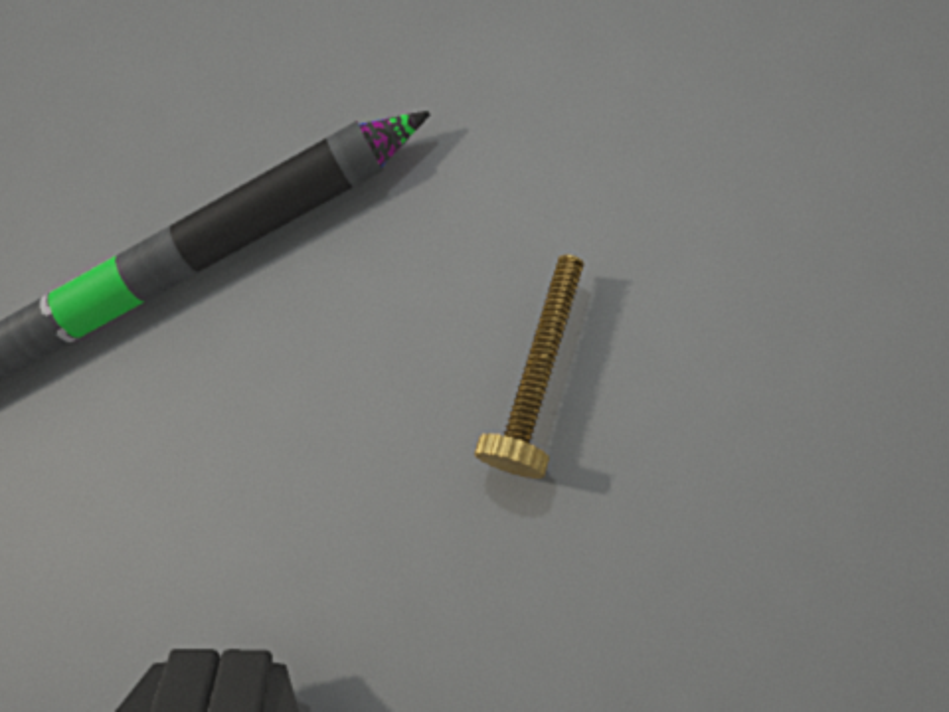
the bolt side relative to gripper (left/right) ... right
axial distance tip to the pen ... 5.2 cm
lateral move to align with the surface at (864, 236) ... right: 8.5 cm
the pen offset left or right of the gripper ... left: 3.0 cm
